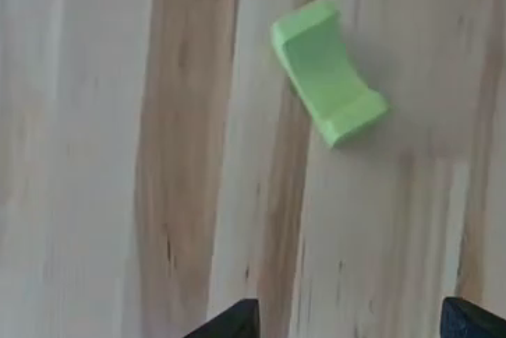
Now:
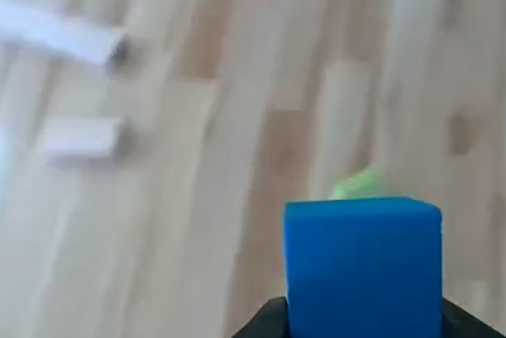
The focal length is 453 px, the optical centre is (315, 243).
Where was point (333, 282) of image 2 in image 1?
moved
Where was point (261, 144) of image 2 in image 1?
out of view
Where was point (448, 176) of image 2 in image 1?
[431, 13]
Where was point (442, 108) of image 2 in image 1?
out of view
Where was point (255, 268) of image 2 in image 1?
[170, 147]
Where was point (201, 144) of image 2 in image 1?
out of view
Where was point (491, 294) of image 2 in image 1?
[476, 175]
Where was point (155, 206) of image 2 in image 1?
[10, 55]
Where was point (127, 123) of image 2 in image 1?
out of view
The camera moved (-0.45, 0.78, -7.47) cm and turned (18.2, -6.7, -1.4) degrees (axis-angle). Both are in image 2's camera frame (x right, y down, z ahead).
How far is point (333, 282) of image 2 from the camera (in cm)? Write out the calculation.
Match in image 1: it moved, so can't triangulate
Estimated depth ≈ 8.8 cm
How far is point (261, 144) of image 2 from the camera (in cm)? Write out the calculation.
Match in image 1: out of view, so can't triangulate
Estimated depth ≈ 34.1 cm
